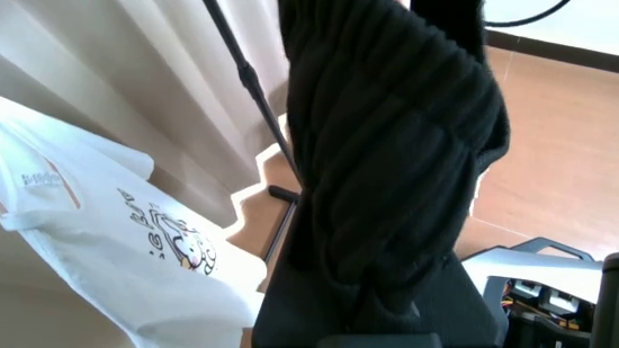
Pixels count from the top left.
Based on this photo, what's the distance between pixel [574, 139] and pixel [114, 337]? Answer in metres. 1.676 metres
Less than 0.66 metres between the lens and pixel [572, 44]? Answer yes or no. no
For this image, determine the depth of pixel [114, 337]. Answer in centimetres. 97.4 centimetres
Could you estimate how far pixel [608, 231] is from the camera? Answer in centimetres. 118.3 centimetres
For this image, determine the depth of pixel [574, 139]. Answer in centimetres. 134.3 centimetres
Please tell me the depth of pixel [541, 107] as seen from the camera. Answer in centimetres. 142.8 centimetres
